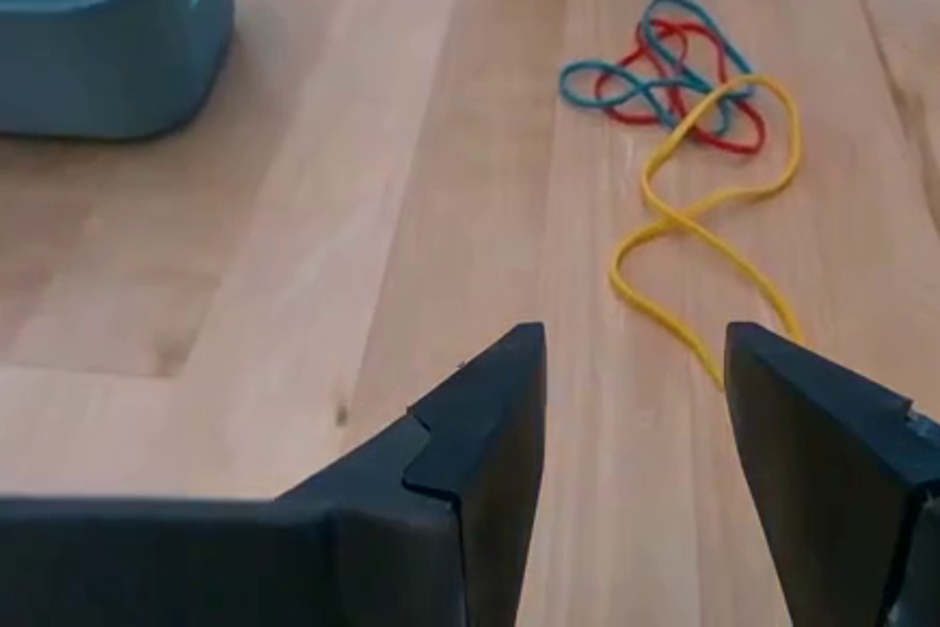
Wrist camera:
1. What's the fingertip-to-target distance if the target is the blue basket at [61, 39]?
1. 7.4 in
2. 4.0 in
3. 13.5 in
1
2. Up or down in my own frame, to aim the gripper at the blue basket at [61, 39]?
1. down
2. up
2
